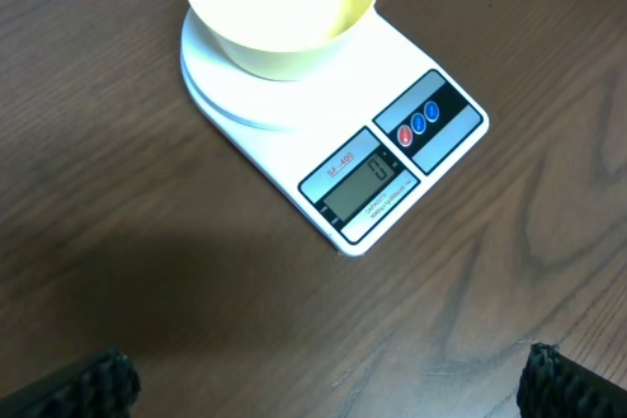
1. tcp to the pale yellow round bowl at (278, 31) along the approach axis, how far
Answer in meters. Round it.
0.24 meters.
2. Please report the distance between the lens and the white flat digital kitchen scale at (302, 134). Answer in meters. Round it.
0.28 meters.
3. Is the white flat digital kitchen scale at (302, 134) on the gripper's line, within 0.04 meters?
Yes.
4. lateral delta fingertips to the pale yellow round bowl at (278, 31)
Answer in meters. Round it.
0.04 meters to the left.
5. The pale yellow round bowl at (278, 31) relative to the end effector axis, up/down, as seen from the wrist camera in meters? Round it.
0.07 meters up.
